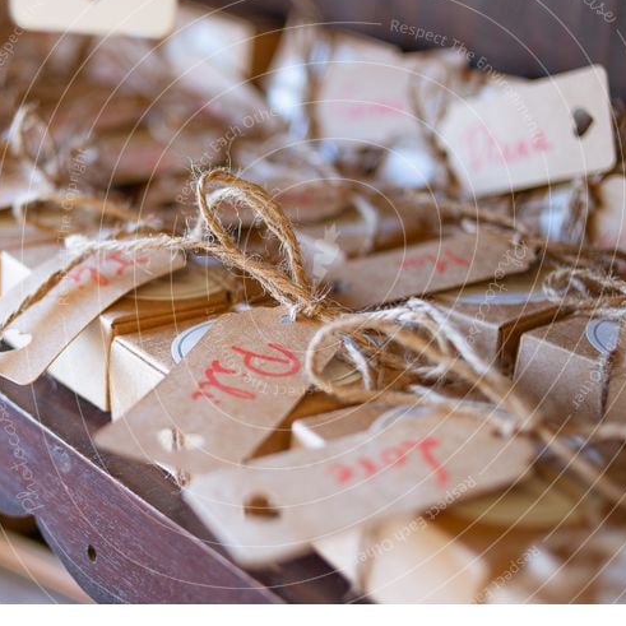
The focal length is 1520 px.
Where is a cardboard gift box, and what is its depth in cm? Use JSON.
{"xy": [440, 533], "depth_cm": 33.7}
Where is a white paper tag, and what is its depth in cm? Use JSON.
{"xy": [532, 133], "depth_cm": 48.8}
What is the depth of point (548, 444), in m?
0.349
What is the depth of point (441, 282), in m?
0.428
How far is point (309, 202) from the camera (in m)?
0.501
